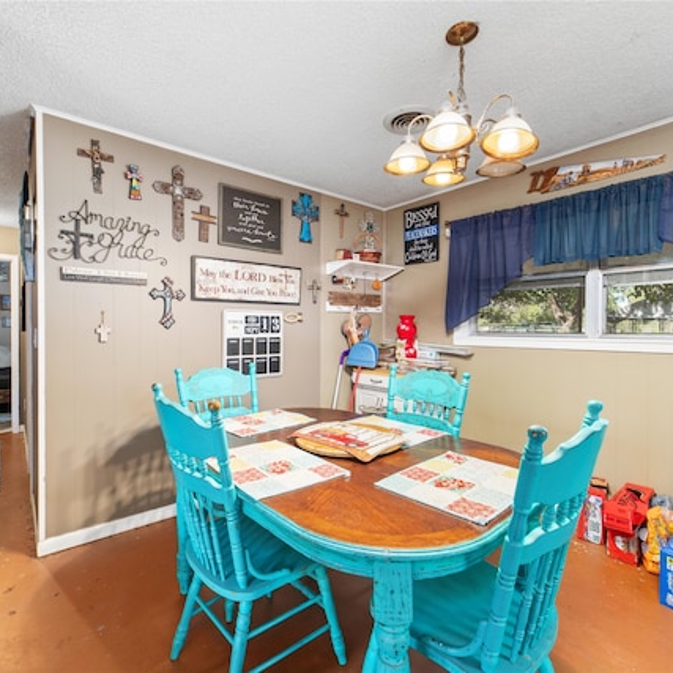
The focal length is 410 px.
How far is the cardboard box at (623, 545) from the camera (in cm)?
218.8
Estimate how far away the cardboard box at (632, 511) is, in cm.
220.3
